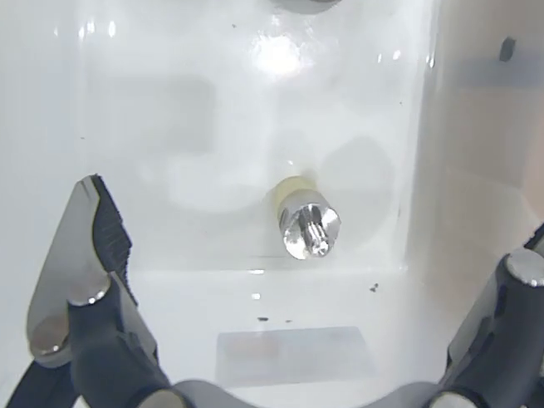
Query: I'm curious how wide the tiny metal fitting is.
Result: roughly 1.0 inches
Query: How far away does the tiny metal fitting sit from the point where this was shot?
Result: roughly 6.5 inches
